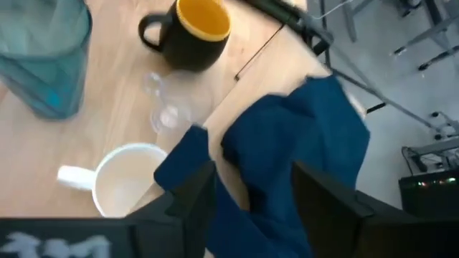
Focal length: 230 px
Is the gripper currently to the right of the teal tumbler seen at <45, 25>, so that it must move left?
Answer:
yes
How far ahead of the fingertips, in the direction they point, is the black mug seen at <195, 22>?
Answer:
26.2 centimetres
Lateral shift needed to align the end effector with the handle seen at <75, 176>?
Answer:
16.1 centimetres to the left
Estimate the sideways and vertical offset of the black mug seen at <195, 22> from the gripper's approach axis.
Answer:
6.1 centimetres to the left / 8.3 centimetres up
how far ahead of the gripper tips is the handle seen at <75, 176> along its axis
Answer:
9.7 centimetres
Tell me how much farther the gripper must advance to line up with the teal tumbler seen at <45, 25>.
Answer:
10.6 centimetres
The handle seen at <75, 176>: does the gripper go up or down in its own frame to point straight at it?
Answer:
down
